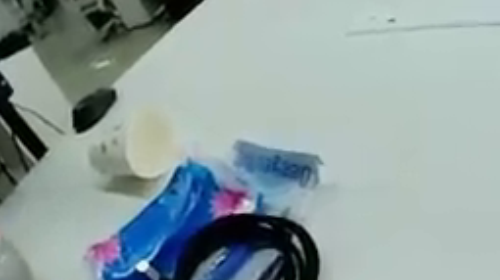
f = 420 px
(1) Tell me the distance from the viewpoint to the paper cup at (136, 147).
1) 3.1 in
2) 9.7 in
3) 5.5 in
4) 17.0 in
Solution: 4)
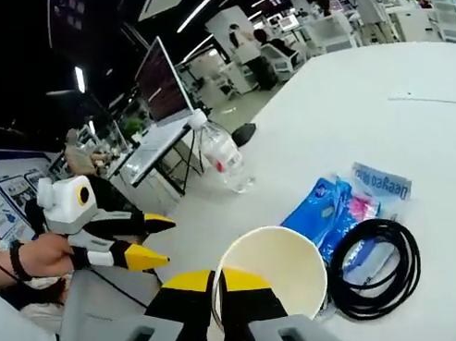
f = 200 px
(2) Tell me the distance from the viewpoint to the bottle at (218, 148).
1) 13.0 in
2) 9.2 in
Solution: 1)
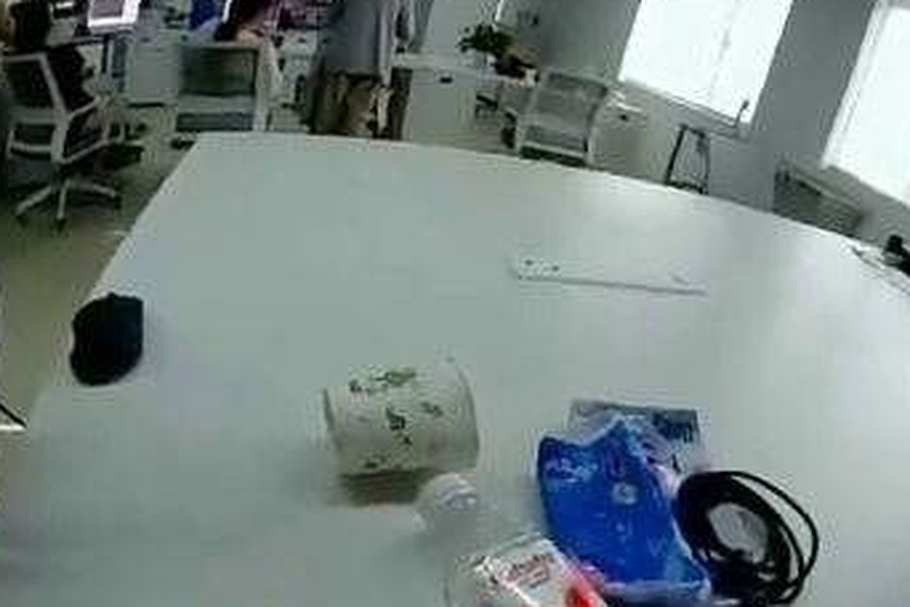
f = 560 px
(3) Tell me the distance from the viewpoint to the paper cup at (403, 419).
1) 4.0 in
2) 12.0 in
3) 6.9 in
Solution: 2)
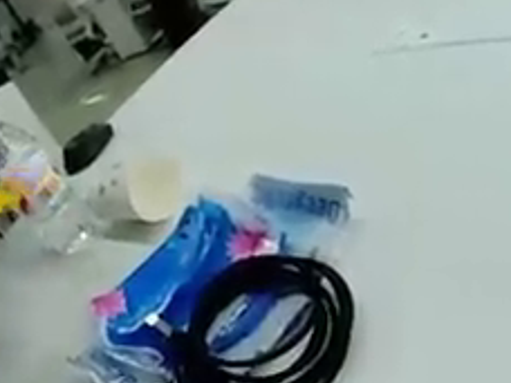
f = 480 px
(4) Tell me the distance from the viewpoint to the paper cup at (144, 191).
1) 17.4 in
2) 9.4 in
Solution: 1)
